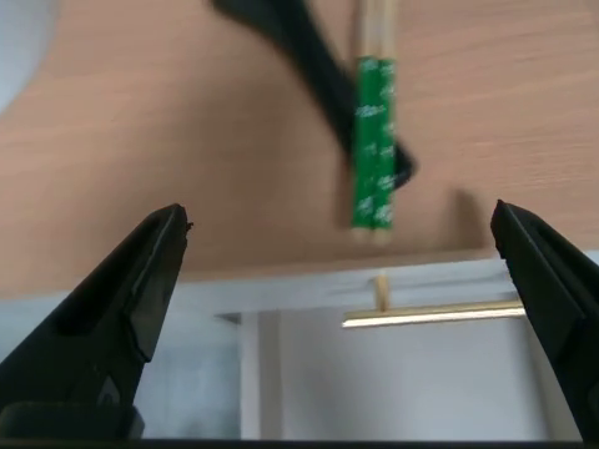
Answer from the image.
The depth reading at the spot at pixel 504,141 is 16.2 centimetres.
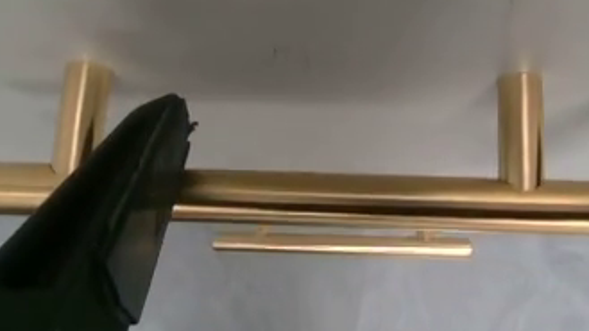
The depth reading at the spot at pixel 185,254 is 52.4 centimetres.
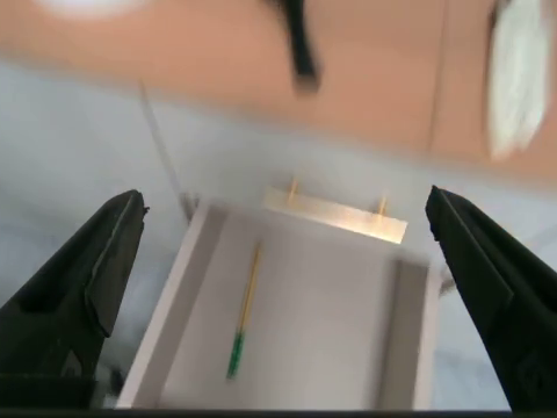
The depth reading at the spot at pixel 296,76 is 30.8 centimetres.
